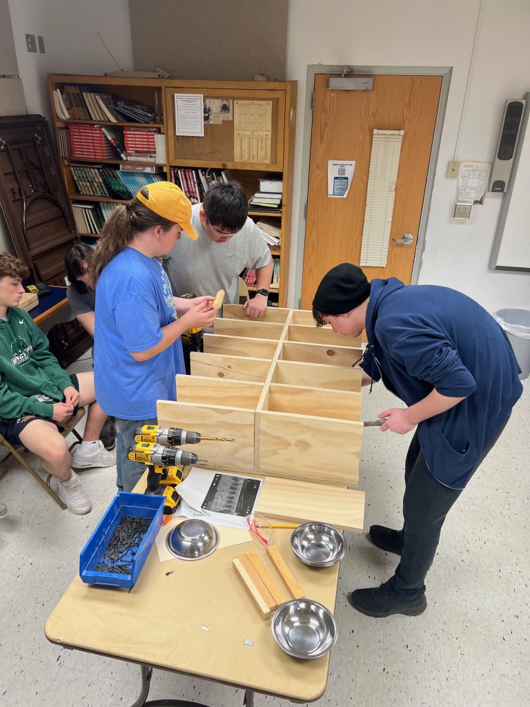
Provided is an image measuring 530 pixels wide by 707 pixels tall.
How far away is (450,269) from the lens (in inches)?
161

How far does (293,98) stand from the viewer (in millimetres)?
3627

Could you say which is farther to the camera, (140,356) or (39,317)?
(39,317)

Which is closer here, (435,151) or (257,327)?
(257,327)

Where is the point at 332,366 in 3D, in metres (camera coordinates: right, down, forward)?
(0.28, 0.06, 1.94)

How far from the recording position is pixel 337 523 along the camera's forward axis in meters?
1.45

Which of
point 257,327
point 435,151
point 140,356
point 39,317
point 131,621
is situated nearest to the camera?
point 131,621

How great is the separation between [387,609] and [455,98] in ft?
11.6

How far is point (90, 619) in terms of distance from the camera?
118 centimetres

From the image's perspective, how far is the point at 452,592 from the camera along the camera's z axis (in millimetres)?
2141

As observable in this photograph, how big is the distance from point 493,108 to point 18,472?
418 centimetres

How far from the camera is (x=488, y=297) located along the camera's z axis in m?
4.11

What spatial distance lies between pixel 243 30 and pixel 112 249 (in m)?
2.88

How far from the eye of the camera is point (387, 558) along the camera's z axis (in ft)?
7.55

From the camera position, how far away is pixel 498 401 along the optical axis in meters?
1.51

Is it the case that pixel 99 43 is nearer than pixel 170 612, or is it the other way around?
pixel 170 612

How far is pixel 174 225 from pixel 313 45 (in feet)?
9.01

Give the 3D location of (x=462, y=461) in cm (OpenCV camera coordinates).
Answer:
(66, 36, 157)

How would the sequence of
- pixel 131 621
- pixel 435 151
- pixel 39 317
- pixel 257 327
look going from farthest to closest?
pixel 435 151 > pixel 39 317 > pixel 257 327 > pixel 131 621

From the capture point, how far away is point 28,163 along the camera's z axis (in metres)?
3.61

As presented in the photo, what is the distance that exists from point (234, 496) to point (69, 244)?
3328 millimetres

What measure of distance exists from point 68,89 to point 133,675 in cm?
405

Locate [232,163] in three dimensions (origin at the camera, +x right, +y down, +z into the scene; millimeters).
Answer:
(-258, -1494, 3676)
